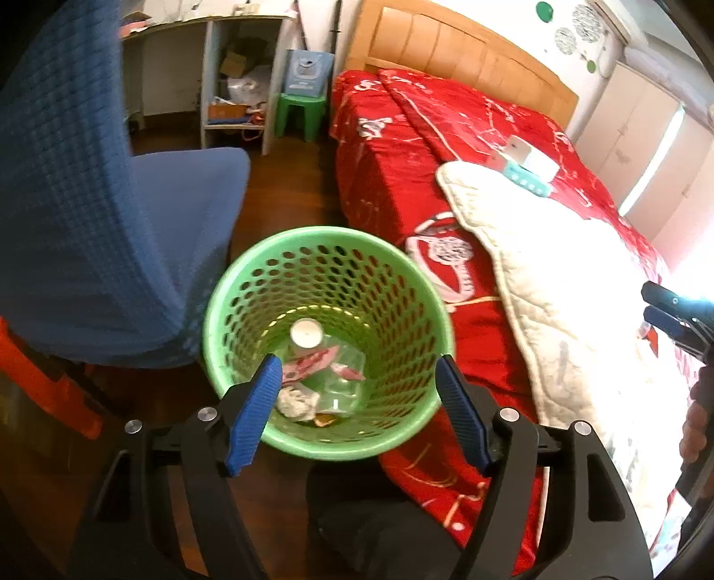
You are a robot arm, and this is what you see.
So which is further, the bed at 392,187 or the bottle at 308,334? the bed
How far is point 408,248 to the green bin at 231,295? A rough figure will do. roughly 26 cm
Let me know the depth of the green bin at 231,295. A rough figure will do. roughly 28 cm
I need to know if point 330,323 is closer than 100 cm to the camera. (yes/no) yes
